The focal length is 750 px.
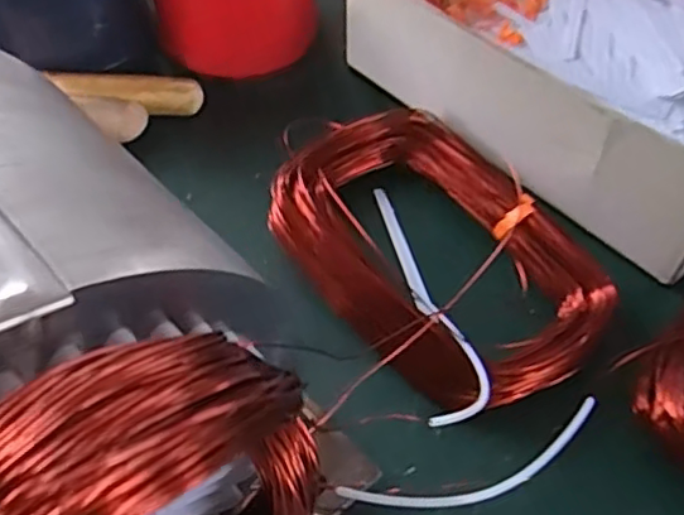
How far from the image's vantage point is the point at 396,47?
17.83 inches

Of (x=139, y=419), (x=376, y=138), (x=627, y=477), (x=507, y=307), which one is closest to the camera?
(x=139, y=419)

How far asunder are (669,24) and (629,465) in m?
0.26

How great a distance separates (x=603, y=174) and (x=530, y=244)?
0.156ft

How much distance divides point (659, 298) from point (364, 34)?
0.23m

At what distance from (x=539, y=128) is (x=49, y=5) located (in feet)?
0.92

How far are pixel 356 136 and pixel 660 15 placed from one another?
19.6cm

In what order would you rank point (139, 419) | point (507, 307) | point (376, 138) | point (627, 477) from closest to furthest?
point (139, 419), point (627, 477), point (507, 307), point (376, 138)

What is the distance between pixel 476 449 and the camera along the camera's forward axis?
32.0 centimetres

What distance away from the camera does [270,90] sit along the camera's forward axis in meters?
0.49

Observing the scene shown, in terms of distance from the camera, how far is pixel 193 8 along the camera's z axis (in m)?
0.45

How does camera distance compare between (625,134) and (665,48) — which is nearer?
(625,134)

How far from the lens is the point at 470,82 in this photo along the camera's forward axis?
41.1cm

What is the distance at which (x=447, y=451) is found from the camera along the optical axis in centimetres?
31.9

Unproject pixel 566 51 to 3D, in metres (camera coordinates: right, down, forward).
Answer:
(0.126, -0.116, 0.424)

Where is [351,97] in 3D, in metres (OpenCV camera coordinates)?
(0.006, -0.104, 0.491)

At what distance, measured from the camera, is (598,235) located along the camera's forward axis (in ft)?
1.27

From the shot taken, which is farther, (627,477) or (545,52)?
(545,52)

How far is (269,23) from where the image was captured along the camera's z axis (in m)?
0.46

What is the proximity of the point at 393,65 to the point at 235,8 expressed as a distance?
0.327 feet

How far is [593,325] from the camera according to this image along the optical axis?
336 mm

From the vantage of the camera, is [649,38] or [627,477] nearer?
[627,477]

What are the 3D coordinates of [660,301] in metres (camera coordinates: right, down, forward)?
(0.155, 0.021, 0.365)
